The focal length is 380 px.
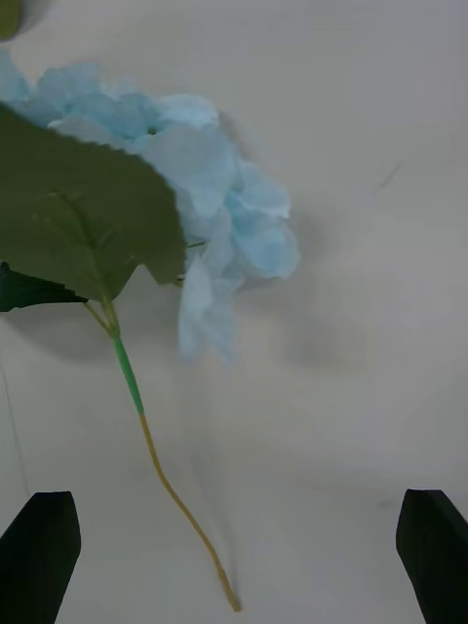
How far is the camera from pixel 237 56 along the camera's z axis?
0.186 meters

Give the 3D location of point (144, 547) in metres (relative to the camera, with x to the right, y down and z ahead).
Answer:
(-0.056, 0.156, 0.252)

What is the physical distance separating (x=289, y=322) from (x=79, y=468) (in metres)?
0.171

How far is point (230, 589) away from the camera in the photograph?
242 millimetres

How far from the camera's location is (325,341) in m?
0.201

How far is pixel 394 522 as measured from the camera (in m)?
0.210

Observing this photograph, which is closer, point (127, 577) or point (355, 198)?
point (355, 198)

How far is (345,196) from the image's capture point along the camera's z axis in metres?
0.186

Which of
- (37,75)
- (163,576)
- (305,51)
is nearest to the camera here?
(305,51)

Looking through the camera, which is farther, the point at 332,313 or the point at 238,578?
the point at 238,578

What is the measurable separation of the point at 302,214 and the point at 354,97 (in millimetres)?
58

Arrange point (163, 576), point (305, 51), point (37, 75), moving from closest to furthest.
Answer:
point (305, 51) < point (37, 75) < point (163, 576)

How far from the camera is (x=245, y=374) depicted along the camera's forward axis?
0.214 meters

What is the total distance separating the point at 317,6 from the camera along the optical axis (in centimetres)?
17.4

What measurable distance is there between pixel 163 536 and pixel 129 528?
0.95 inches

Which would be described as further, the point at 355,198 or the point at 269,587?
the point at 269,587

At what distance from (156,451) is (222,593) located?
103 millimetres

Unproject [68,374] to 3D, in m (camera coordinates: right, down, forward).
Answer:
(-0.101, 0.039, 0.242)

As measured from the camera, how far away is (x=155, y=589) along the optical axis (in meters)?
0.256

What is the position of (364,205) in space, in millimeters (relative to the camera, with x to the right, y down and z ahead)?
(65, -52, 185)

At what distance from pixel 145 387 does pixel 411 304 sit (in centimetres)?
15.4

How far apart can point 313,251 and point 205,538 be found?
0.619ft

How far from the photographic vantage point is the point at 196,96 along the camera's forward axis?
18.9 cm
